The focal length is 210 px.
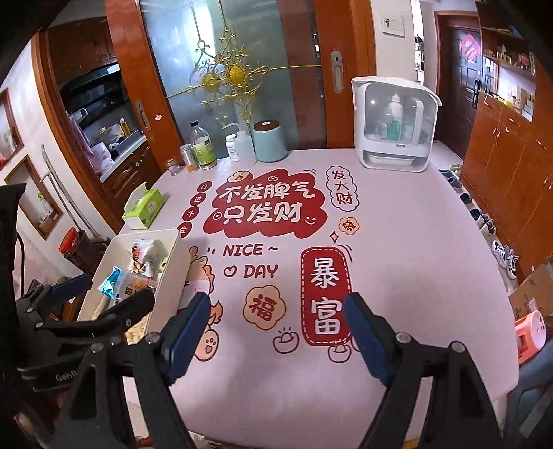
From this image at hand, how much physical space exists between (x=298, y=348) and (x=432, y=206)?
50.5 cm

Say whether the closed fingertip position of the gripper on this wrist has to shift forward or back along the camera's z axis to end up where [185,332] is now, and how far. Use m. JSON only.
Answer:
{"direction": "back", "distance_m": 0.047}

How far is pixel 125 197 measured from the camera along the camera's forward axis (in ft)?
4.292

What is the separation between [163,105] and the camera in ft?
2.053

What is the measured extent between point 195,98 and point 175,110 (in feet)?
0.324

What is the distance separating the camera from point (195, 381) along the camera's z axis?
287 millimetres

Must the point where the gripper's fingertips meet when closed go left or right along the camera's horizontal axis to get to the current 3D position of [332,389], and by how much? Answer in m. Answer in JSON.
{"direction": "right", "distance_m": 0.084}

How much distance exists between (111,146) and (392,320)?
196.9 centimetres

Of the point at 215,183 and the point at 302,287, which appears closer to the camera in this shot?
the point at 302,287

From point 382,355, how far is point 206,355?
34.2cm

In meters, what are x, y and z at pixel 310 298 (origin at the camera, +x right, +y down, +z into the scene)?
(0.061, 0.111, 0.370)

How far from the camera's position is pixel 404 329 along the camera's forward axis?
0.971 feet

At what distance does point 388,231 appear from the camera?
1.449ft

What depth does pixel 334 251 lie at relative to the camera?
0.429 meters

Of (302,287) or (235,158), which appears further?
(235,158)

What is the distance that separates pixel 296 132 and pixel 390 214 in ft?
1.623

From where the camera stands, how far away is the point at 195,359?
31.6cm

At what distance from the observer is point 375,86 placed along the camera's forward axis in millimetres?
428

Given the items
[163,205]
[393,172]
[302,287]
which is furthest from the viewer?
[163,205]

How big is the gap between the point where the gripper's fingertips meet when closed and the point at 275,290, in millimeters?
270

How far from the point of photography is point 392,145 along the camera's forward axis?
513 millimetres

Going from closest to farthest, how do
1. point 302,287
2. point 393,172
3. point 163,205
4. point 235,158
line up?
point 302,287
point 393,172
point 163,205
point 235,158

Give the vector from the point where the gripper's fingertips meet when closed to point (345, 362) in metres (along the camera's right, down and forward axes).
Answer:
(0.107, 0.163, 0.154)

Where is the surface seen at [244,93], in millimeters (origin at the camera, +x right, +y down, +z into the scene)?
(-118, -517, 623)

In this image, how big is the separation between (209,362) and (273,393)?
0.124 m

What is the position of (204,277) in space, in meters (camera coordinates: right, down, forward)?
(-0.158, 0.087, 0.433)

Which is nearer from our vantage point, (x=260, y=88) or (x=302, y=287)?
(x=302, y=287)
